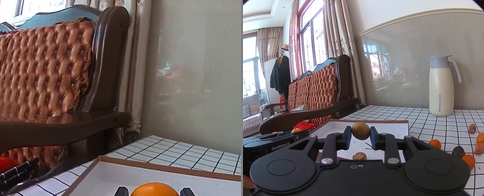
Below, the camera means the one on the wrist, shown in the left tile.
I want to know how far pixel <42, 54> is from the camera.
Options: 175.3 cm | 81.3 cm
81.3 cm
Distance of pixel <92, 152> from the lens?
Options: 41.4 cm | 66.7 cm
66.7 cm
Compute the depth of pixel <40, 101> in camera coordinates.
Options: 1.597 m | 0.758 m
0.758 m
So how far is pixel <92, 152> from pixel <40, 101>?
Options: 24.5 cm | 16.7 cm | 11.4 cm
24.5 cm
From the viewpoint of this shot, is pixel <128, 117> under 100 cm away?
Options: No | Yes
Yes
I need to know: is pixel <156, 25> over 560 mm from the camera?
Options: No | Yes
Yes
